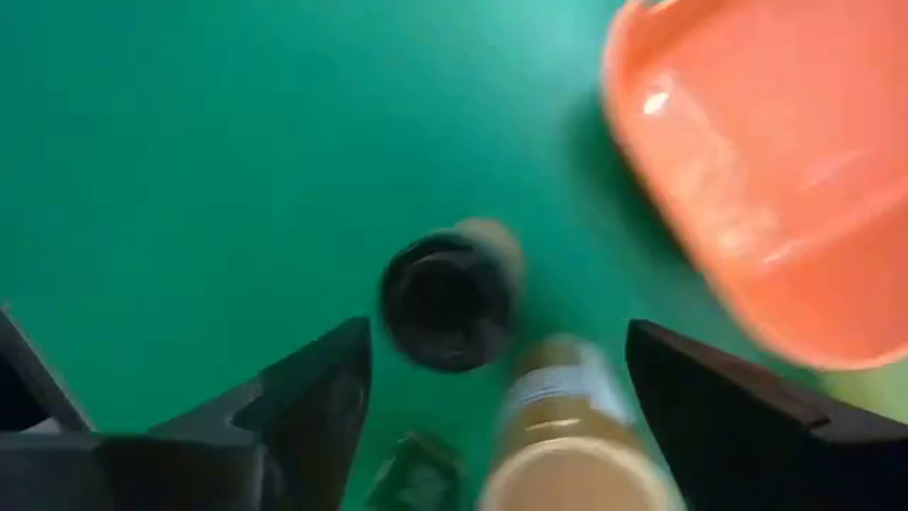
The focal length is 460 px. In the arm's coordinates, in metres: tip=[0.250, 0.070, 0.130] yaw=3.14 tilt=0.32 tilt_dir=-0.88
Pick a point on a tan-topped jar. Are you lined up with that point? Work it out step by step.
Tan-topped jar: pixel (569, 440)
Going straight down, the gripper lands at: (514, 311)
Error right in the image ≈ 0.017 m
Error up in the image ≈ -0.039 m
Image right, in the arm's axes = (cos(yaw), sin(yaw)) = (cos(3.14), sin(3.14)) = (-1.000, 0.002)
Image up, in the arm's axes = (-sin(yaw), cos(yaw)) = (-0.002, -1.000)
Move = error right · image right + error up · image up = 0.017 · (-1.000, 0.002) + (-0.039) · (-0.002, -1.000) = (-0.017, 0.039) m
New position = tip + move = (0.250, 0.070) + (-0.017, 0.039) = (0.233, 0.109) m
Distance to move = √((-0.017)² + 0.039²) = 0.043 m
Lined up (within 0.02 m)? 0.043 ≥ 0.02, so no
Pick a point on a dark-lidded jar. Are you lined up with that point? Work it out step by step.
Dark-lidded jar: pixel (447, 297)
Going straight down, the gripper lands at: (514, 311)
Error right in the image ≈ -0.020 m
Error up in the image ≈ 0.003 m
Image right, in the arm's axes = (cos(yaw), sin(yaw)) = (cos(3.14), sin(3.14)) = (-1.000, 0.002)
Image up, in the arm's axes = (-sin(yaw), cos(yaw)) = (-0.002, -1.000)
Move = error right · image right + error up · image up = -0.020 · (-1.000, 0.002) + 0.003 · (-0.002, -1.000) = (0.020, -0.003) m
New position = tip + move = (0.250, 0.070) + (0.020, -0.003) = (0.270, 0.067) m
Distance to move = √(0.020² + (-0.003)²) = 0.02022 m
Lined up (within 0.02 m)? 0.02022 ≥ 0.02, so no
